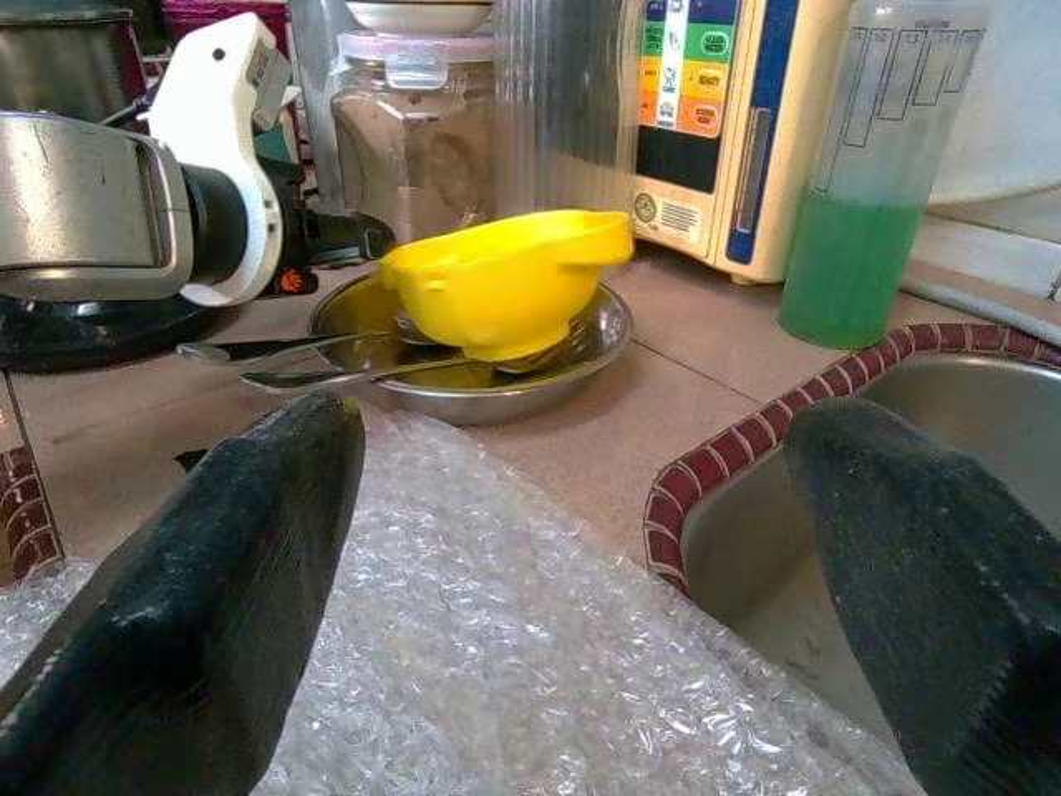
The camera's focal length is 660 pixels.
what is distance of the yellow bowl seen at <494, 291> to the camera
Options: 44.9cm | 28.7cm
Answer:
28.7cm
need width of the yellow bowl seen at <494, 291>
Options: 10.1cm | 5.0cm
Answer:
10.1cm
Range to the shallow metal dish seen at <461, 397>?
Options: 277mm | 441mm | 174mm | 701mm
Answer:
277mm
